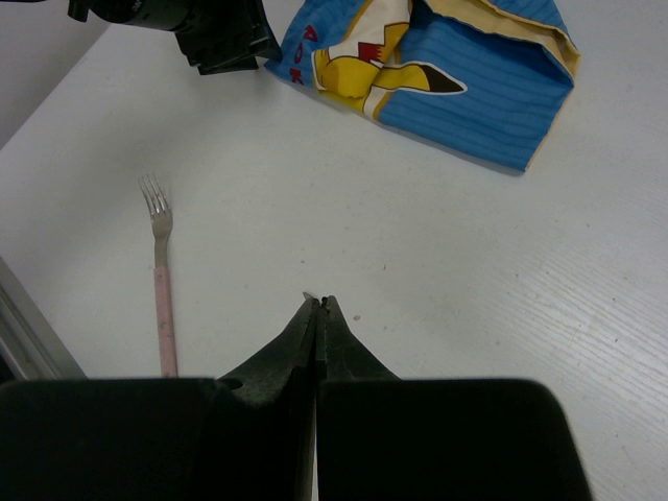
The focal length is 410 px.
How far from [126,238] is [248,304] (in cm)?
16.7

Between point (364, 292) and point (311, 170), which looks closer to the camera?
point (364, 292)

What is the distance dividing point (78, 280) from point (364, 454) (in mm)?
486

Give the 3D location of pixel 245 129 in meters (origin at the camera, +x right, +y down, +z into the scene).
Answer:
(-0.094, -0.128, 0.427)

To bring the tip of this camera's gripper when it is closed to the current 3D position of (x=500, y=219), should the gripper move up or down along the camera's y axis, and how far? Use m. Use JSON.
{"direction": "up", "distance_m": 0.046}

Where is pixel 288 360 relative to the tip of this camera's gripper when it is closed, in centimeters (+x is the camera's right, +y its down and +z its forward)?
(-0.5, 0.4, -6.1)

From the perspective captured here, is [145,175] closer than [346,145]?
No

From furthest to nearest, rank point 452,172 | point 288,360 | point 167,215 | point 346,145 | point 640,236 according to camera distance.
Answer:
point 167,215, point 346,145, point 452,172, point 640,236, point 288,360

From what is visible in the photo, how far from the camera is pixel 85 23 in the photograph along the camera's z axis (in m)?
0.559

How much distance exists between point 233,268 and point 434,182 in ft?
0.641

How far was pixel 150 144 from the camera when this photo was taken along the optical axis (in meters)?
0.461

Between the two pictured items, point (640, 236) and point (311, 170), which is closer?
point (640, 236)

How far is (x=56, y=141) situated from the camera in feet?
1.676

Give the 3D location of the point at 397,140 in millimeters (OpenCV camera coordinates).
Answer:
(55, -102, 371)

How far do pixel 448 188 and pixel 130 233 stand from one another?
322 mm

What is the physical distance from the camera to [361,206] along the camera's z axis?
1.184 ft

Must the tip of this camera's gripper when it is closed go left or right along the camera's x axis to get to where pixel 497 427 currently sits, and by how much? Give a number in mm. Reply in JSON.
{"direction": "right", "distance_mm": 17}

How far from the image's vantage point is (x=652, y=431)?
25.5cm

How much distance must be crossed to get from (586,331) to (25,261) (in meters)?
0.557

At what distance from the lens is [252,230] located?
1.271 ft

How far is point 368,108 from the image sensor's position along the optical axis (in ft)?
1.228

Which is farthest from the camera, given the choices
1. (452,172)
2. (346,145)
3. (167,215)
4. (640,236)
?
(167,215)

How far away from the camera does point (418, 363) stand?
1.014 feet

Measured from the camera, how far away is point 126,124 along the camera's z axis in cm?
48.3

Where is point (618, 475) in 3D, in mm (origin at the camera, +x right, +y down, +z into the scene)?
(176, 138, 254)

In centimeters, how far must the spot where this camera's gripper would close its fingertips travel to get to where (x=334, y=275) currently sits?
20.1

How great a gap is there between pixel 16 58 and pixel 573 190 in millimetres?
660
